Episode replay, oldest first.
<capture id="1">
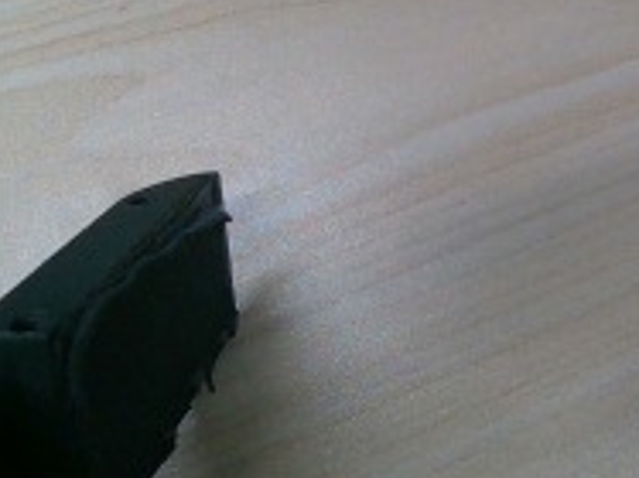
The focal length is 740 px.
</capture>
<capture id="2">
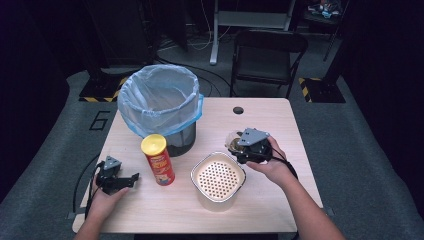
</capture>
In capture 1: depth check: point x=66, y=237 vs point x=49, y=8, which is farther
point x=49, y=8
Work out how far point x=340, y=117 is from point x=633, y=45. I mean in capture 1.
about 5.0 centimeters
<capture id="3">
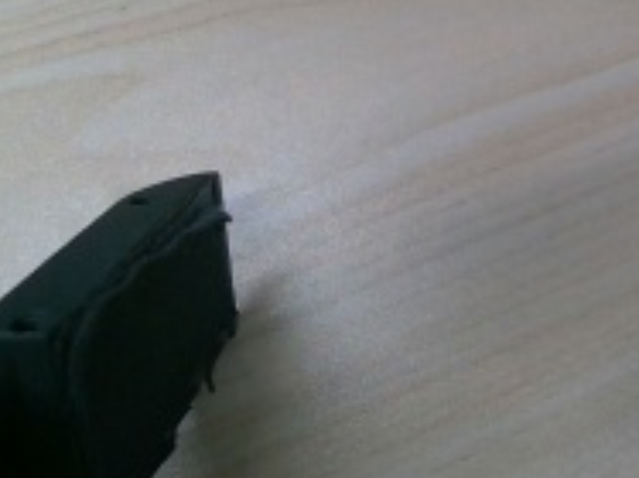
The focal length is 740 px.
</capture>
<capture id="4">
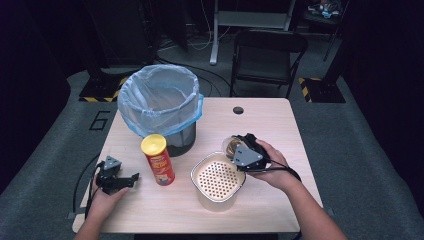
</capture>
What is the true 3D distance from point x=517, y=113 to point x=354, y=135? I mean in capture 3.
about 2.6 centimeters
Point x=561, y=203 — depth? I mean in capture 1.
about 10.5 centimeters
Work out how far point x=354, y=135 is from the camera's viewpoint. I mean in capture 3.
about 11.6 centimeters
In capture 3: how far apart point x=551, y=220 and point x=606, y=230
about 0.8 centimeters
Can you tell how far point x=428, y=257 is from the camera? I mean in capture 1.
about 10.5 centimeters
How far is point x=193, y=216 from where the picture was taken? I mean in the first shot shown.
about 8.4 centimeters
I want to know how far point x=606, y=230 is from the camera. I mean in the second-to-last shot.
about 10.2 centimeters
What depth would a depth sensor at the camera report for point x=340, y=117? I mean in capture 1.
about 11.7 centimeters
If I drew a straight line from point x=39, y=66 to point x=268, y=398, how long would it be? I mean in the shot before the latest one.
about 6.9 centimeters
